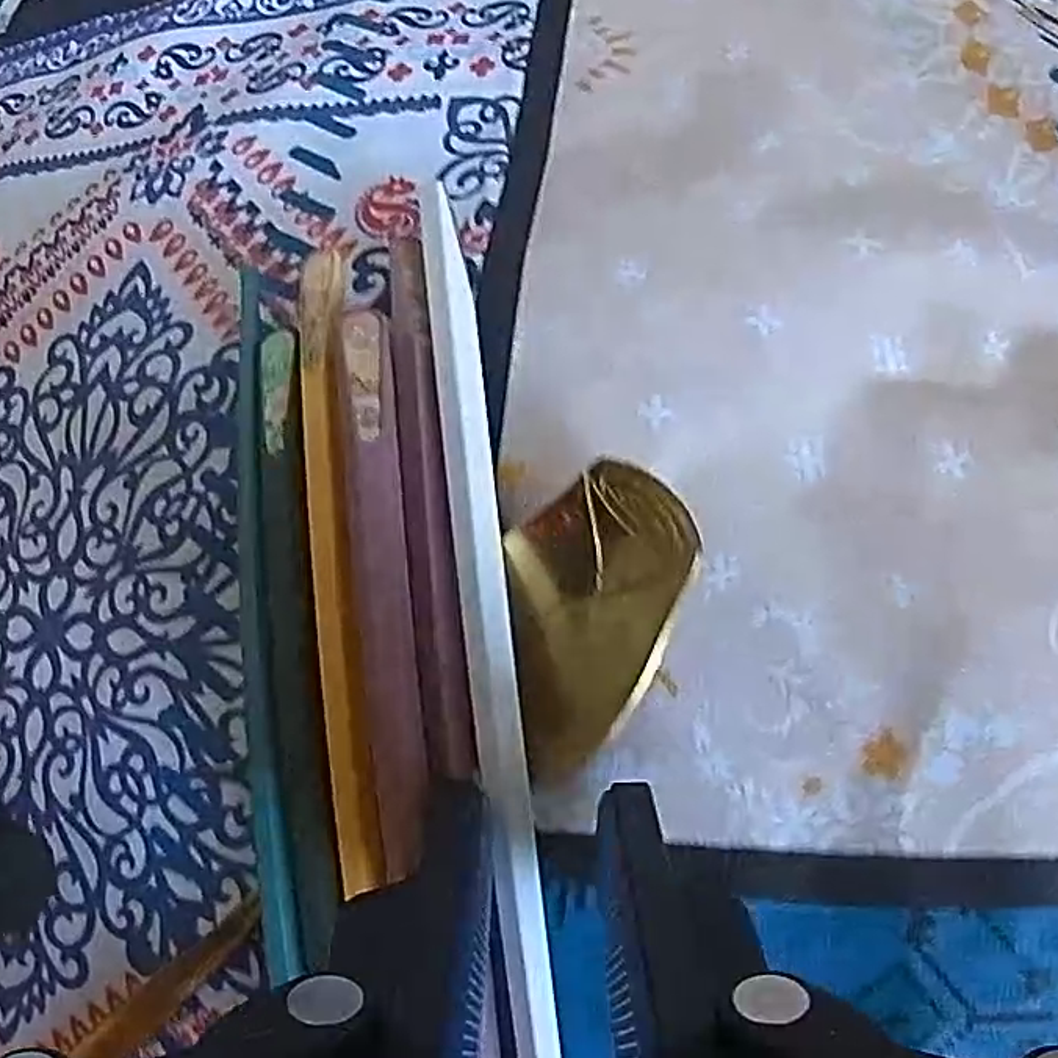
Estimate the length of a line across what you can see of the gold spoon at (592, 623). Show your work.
Actual size ≈ 2.2 cm
Opposite edges: (512, 632), (674, 614)
Size in the image = √((674 − 512)² + (632 − 614)²) = 163 px
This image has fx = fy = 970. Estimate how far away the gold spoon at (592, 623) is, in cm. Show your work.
Depth = focal length × actual size ÷ size in the image = 970 × 2.2 ÷ 163 = 13.1 cm
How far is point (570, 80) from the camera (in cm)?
16.6
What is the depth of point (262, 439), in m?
0.146
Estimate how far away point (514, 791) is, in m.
0.122
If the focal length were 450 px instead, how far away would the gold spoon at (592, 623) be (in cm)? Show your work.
Depth = focal length × actual size ÷ size in the image = 450 × 2.2 ÷ 163 = 6.1 cm
